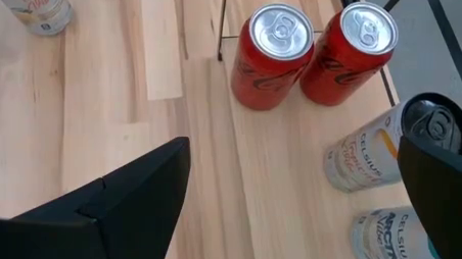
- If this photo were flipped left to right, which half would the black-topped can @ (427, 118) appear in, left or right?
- Left
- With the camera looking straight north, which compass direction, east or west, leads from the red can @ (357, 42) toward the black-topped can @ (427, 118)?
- East
